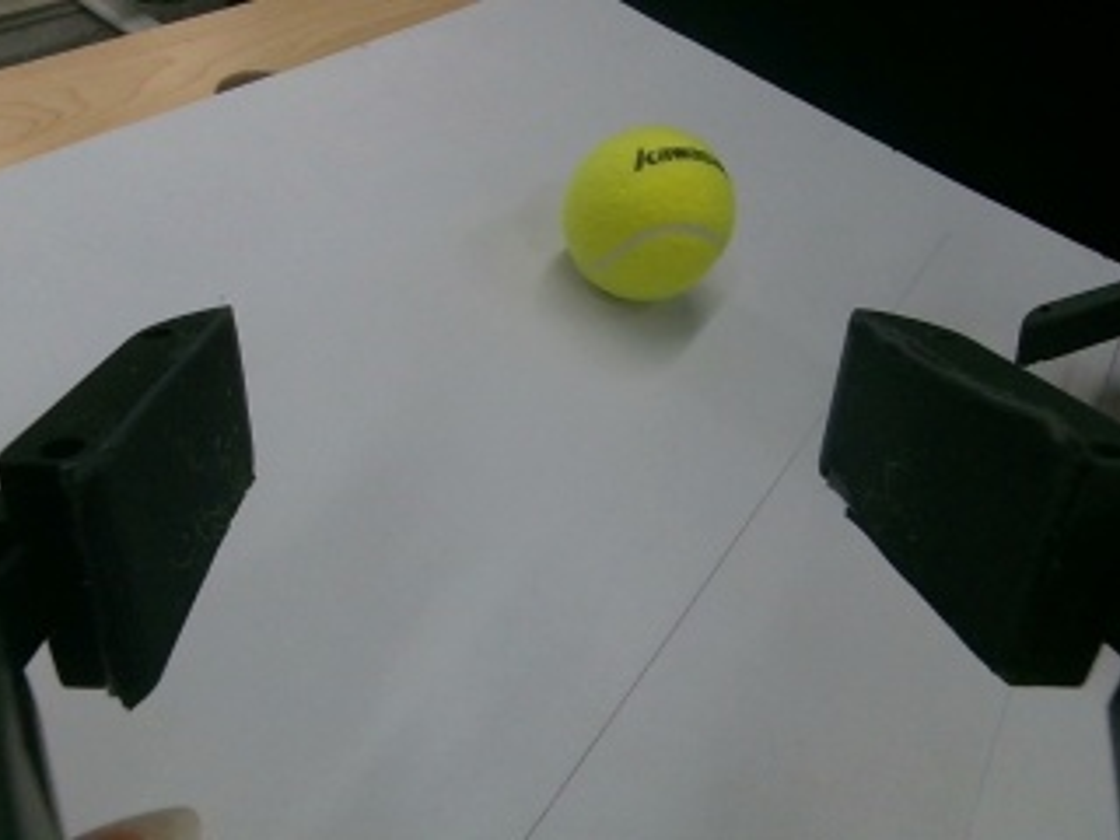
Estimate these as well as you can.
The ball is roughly 6.4 cm across.
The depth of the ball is 27.2 cm.
